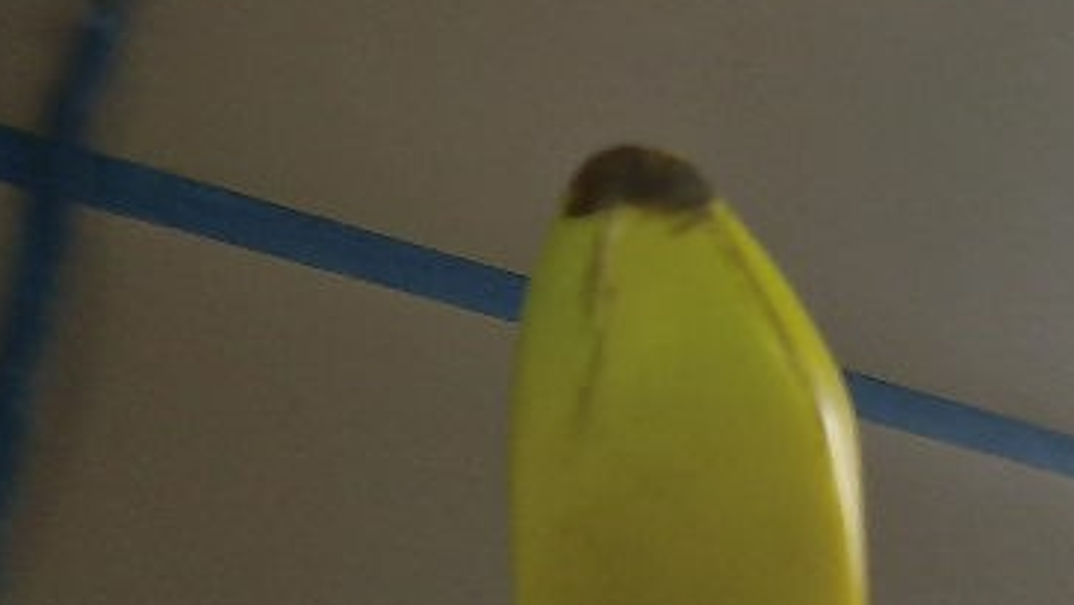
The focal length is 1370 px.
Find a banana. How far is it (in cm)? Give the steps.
Position in the image: (686, 444)
Endpoints: (511, 479), (860, 479)
Apparent span = 860 − 511 = 349 px
True span ≈ 3.4 cm
Distance from the camera = focal length × true span ÷ apparent span = 1370 × 3.4 ÷ 349 = 13.3 cm
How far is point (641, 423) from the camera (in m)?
0.129
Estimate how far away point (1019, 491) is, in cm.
37.1
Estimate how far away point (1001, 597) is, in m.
0.367
